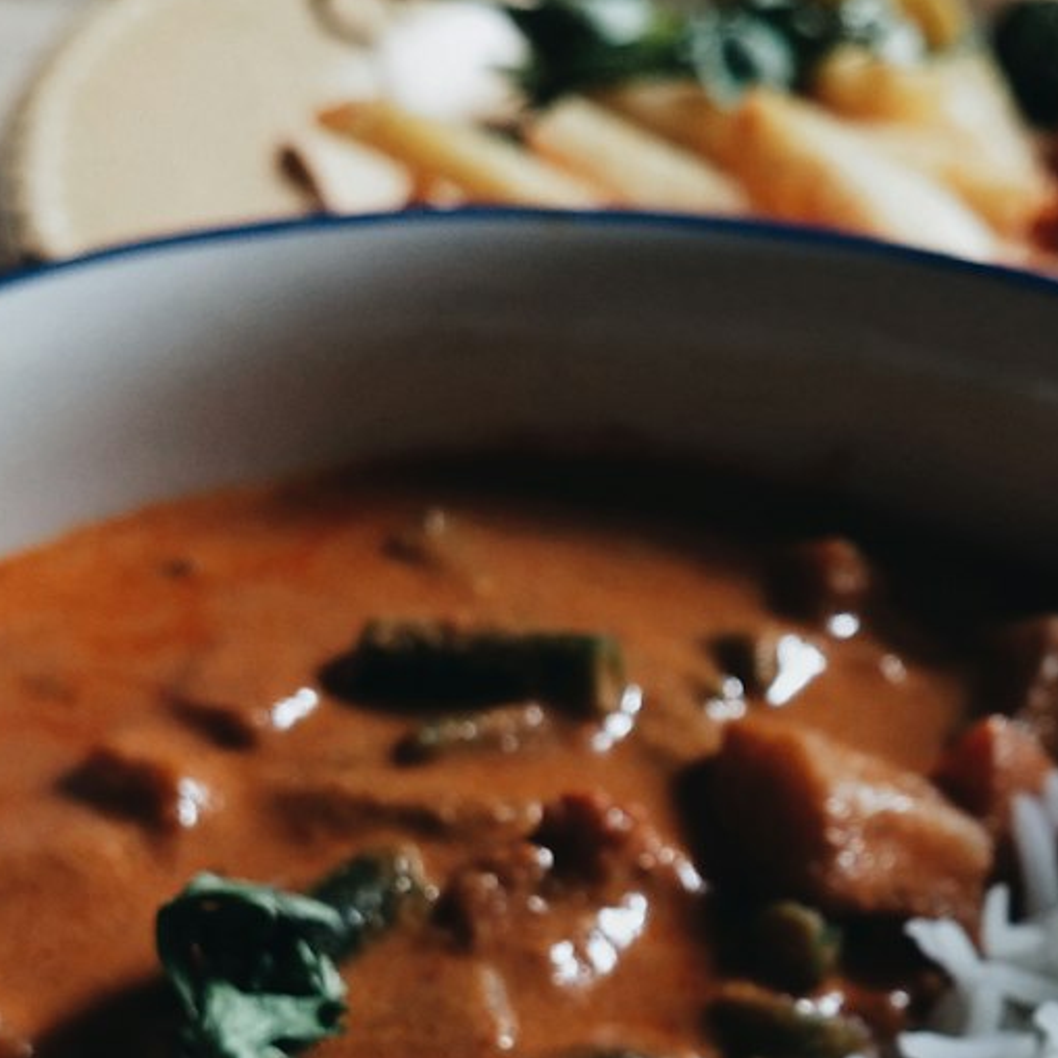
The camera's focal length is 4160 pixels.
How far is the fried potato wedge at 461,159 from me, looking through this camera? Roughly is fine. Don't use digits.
Nineteen inches

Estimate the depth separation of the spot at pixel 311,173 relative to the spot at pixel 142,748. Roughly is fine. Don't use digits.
Four inches

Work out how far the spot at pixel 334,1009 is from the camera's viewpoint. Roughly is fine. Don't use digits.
Fifteen inches

